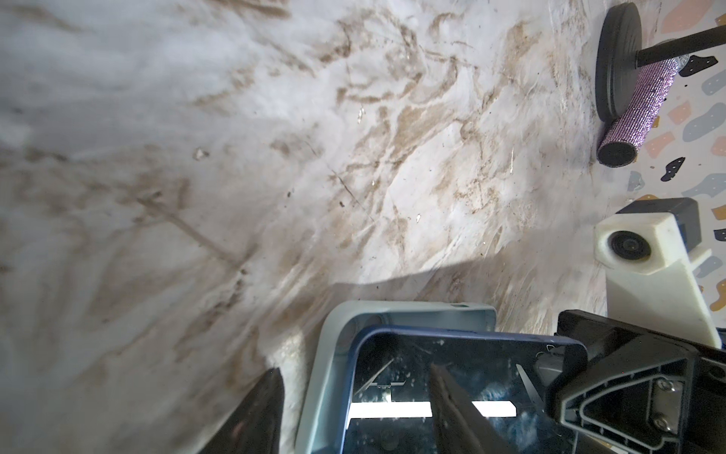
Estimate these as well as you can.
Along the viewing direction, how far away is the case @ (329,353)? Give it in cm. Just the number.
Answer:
10.5
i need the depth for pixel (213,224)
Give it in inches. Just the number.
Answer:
3.2
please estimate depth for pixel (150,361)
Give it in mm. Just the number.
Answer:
77
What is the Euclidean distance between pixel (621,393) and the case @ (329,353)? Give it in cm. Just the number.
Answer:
18.4
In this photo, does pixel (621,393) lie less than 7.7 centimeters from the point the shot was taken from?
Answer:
no
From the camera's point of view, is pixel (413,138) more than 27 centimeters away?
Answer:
no
